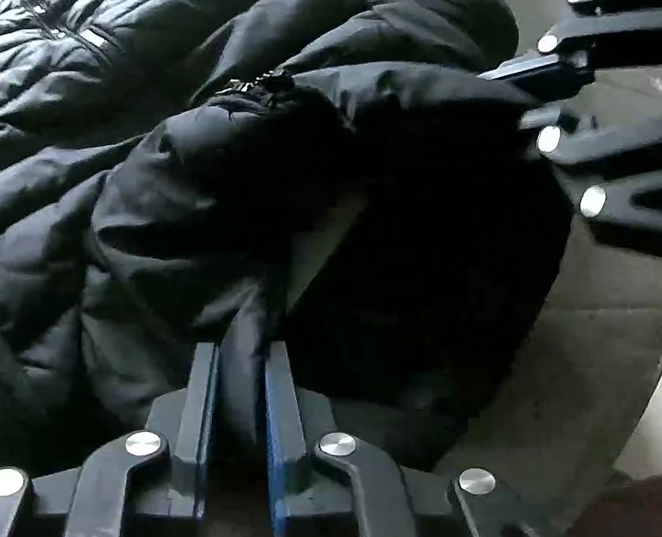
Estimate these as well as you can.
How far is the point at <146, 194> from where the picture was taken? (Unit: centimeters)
~14.4 cm

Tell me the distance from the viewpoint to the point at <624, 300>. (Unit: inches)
~7.3 in

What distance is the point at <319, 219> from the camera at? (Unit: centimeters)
~16.3 cm

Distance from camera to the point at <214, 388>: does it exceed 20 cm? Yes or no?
No

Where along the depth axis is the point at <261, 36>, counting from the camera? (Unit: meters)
~0.198 m

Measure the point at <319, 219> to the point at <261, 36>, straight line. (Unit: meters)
~0.103 m

